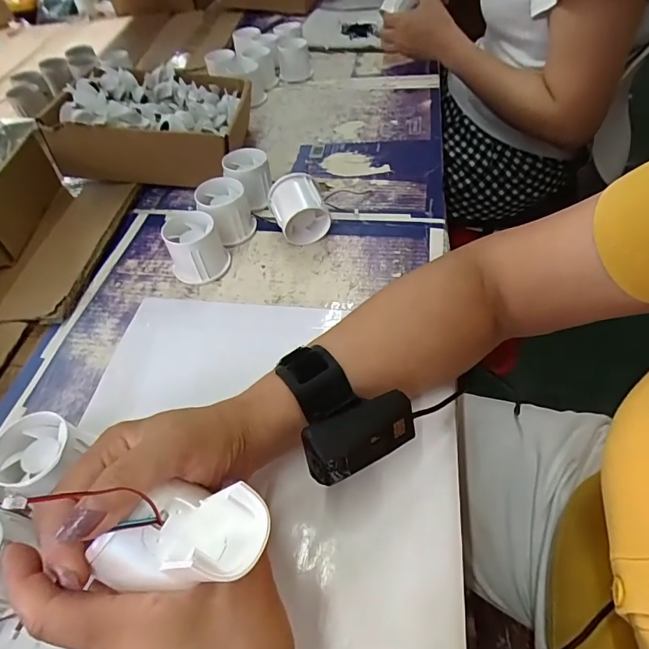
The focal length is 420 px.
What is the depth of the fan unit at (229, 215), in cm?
45.5
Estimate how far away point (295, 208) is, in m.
0.418
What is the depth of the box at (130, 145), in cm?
54.7
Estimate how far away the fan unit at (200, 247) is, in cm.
42.1
